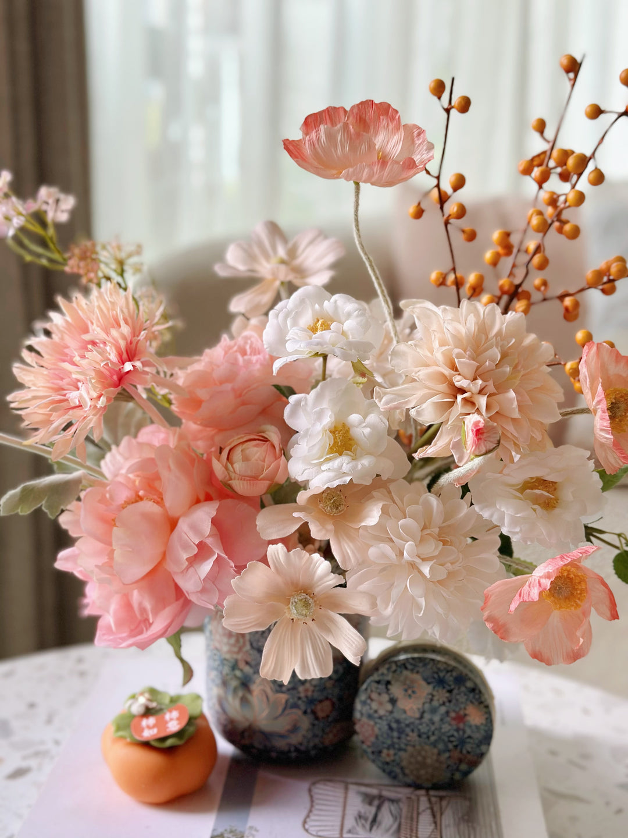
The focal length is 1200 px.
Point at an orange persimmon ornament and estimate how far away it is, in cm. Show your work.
Pixel: (156, 752)
Edges: (123, 791), (200, 696)
Apparent size = sqrt((200 - 123)^2 + (791 - 696)^2) = 122 px
Actual size ≈ 7.9 cm
Depth = focal length * actual size / apparent size = 1200 * 7.9 / 122 = 77.7 cm
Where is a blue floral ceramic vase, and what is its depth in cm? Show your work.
Pixel: (275, 700)
Edges: (207, 667), (352, 732)
Apparent size = sqrt((352 - 207)^2 + (732 - 667)^2) = 159 px
Actual size ≈ 10.4 cm
Depth = focal length * actual size / apparent size = 1200 * 10.4 / 159 = 78.5 cm
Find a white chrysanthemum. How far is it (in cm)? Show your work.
Pixel: (475, 377)
Edges: (398, 344), (559, 417)
Apparent size = sqrt((559 - 398)^2 + (417 - 344)^2) = 177 px
Actual size ≈ 9.0 cm
Depth = focal length * actual size / apparent size = 1200 * 9.0 / 177 = 61.0 cm
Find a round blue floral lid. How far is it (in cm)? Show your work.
Pixel: (424, 715)
Edges: (395, 646), (454, 782)
Apparent size = sqrt((454 - 395)^2 + (782 - 646)^2) = 148 px
Actual size ≈ 9.4 cm
Depth = focal length * actual size / apparent size = 1200 * 9.4 / 148 = 76.2 cm
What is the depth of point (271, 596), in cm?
64.2
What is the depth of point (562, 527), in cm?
61.8
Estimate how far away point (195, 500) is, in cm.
67.1
